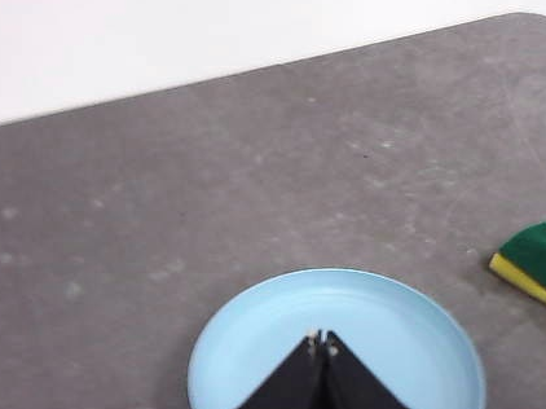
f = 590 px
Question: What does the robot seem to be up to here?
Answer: It seems to be reaching toward the things on the table, perhaps for a cleaning task.

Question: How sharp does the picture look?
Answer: Slightly soft and grainy

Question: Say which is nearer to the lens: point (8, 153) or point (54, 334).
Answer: Point (54, 334)

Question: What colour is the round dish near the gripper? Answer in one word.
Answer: Blue

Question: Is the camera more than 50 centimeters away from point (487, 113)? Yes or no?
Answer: Yes

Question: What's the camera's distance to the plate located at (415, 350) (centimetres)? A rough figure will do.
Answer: 44 centimeters

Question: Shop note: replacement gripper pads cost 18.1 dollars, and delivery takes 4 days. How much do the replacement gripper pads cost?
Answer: The replacement gripper pads cost 18.1 dollars.

